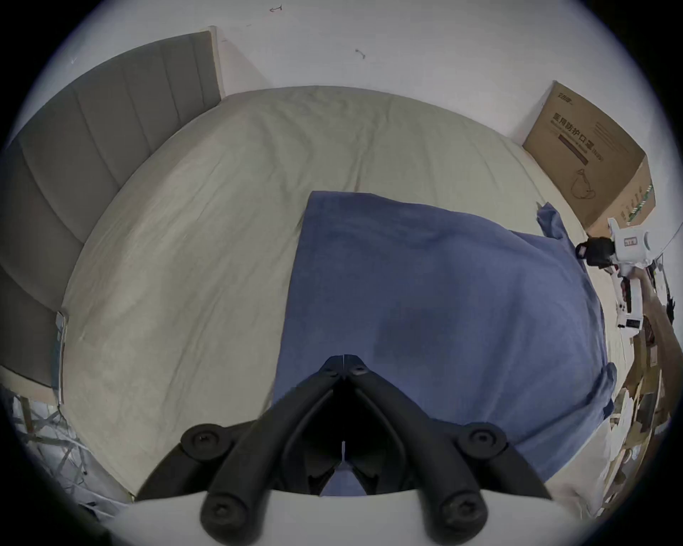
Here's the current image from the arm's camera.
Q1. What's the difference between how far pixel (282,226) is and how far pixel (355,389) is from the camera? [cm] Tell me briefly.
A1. The difference in camera distance, pixel (282,226) minus pixel (355,389), is 12.9 centimetres.

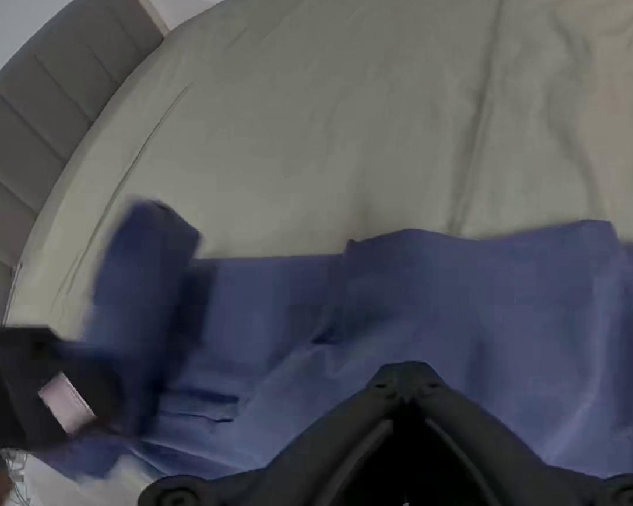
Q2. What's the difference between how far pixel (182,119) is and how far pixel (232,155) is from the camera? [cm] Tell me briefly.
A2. The difference in camera distance, pixel (182,119) minus pixel (232,155), is 11.8 centimetres.

